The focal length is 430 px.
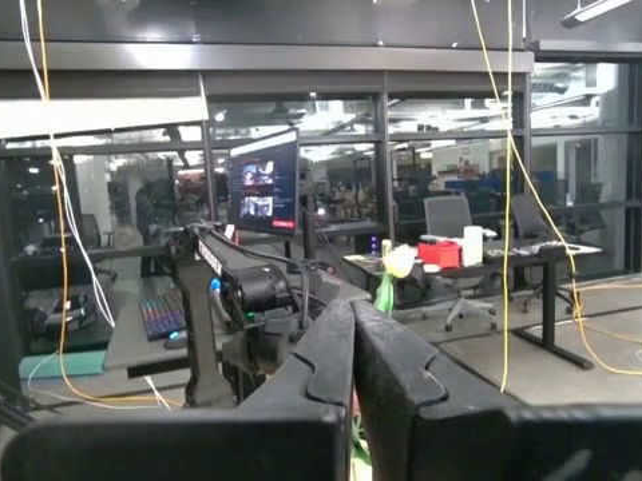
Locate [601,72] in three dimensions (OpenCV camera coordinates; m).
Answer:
(3.122, -1.871, 4.808)

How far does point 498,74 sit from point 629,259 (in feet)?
9.895

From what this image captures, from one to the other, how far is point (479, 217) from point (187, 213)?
273.3 centimetres

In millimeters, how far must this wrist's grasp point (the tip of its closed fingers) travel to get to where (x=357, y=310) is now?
14

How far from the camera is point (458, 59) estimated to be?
384.7 cm

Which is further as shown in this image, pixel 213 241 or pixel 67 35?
pixel 67 35

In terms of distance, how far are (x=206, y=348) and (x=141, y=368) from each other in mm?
542

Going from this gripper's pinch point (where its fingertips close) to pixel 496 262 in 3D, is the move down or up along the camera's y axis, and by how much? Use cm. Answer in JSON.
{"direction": "down", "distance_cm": 11.6}

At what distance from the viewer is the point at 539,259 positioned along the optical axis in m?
2.794

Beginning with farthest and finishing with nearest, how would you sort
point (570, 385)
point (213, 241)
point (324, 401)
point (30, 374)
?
point (30, 374)
point (570, 385)
point (213, 241)
point (324, 401)

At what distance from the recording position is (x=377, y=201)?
384.7 centimetres

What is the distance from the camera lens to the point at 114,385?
2.990 metres

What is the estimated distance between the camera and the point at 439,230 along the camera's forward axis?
146.63 inches

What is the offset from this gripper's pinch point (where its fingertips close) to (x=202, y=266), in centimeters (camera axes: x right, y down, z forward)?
(-20.0, 2.4, 58.7)

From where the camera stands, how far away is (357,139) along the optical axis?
3743mm

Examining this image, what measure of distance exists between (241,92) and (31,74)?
1531 mm

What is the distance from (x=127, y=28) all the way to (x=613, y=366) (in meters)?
4.224

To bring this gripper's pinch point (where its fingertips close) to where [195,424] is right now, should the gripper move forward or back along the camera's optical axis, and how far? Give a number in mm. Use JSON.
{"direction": "back", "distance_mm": 74}

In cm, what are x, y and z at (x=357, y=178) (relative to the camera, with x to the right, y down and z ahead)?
(32.2, -54.4, 380.1)

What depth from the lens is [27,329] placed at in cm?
327.0

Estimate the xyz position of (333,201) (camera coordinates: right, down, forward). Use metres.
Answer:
(0.110, -0.342, 3.764)

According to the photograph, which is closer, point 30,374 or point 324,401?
point 324,401

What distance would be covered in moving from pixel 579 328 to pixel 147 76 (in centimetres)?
404.3

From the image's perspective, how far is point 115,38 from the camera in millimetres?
3200

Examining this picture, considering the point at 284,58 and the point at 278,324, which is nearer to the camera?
the point at 278,324

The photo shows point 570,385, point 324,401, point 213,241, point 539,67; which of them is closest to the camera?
point 324,401

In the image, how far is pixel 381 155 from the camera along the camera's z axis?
12.444 ft
